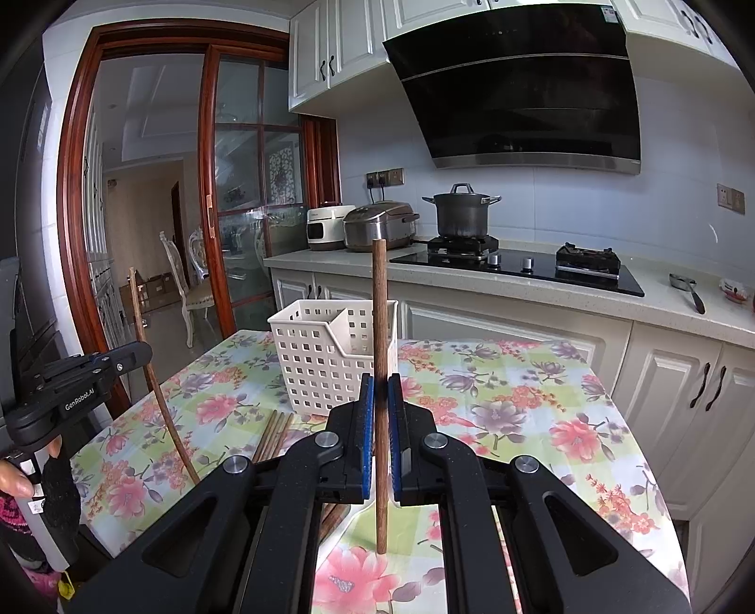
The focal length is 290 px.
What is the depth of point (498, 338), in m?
0.745
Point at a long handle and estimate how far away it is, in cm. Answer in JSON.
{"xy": [378, 246], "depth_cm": 12.1}
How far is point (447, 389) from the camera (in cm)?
43.6
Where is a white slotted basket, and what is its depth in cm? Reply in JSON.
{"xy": [323, 339], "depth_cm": 33.4}
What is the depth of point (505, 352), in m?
0.529
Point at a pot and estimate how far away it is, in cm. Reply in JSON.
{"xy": [462, 212], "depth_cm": 92.4}
